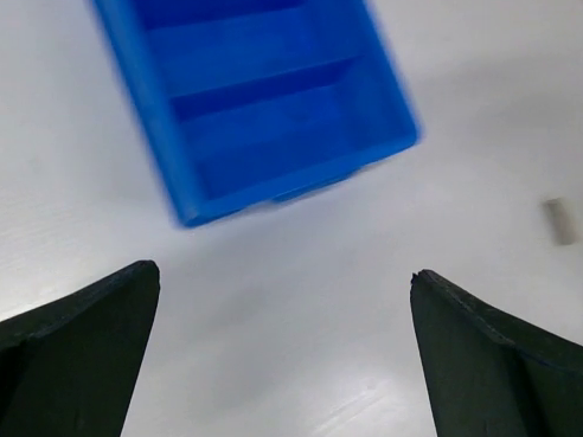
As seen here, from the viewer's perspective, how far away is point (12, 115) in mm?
336

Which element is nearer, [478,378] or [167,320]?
[478,378]

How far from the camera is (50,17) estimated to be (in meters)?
0.358

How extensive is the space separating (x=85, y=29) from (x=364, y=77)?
0.764 ft

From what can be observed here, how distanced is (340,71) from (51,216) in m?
0.263

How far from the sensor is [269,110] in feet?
1.343

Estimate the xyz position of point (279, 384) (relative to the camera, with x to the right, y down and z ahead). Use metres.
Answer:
(-0.010, 0.133, 0.371)

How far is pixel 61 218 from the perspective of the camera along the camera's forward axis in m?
0.336

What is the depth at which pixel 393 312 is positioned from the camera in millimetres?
422

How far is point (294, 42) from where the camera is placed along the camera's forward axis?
429mm

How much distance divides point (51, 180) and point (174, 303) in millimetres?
126

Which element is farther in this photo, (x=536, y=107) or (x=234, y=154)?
(x=536, y=107)

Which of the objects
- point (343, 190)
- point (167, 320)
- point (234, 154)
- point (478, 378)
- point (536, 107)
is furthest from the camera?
point (536, 107)

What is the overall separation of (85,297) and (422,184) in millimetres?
396

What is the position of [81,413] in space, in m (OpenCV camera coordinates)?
(-0.045, 0.042, 0.100)

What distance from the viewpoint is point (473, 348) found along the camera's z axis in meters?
0.095

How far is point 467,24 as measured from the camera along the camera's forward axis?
1.726 feet

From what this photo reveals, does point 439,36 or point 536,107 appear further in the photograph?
point 536,107

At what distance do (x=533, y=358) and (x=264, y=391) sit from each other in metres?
0.319

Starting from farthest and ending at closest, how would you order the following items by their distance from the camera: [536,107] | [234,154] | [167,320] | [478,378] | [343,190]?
[536,107] > [343,190] > [234,154] > [167,320] > [478,378]

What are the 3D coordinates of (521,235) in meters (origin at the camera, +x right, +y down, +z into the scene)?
(0.251, 0.018, 0.498)

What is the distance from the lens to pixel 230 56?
40.2 cm

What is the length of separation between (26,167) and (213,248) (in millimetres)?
146
